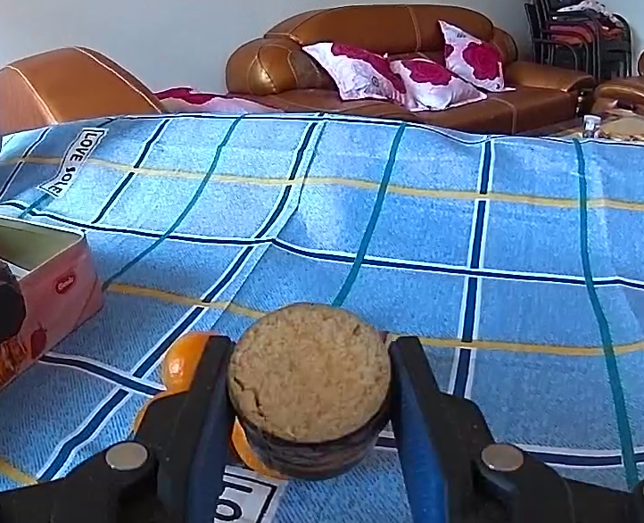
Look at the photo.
pixel [12, 472] z-depth = 19.9 centimetres
pixel [473, 244] z distance from camera = 37.7 centimetres
pixel [598, 383] range from camera = 24.3 centimetres
